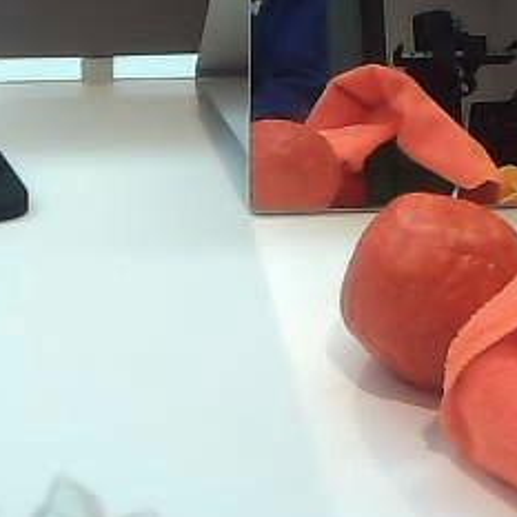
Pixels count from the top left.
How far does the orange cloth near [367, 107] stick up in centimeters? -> 6.4 centimeters
